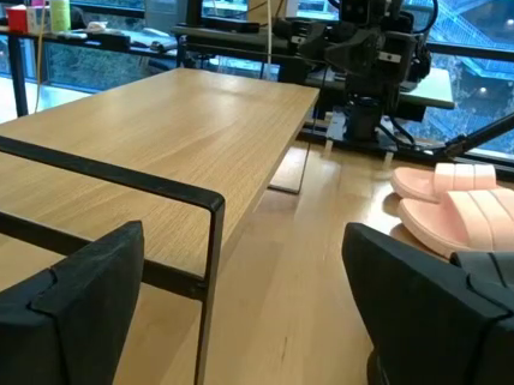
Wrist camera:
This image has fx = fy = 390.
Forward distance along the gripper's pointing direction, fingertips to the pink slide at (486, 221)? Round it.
I'd say 26 cm.
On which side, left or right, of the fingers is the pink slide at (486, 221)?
Going by the photo, right.
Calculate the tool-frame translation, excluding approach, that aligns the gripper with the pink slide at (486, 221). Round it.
It's 28 cm right and 13 cm down.
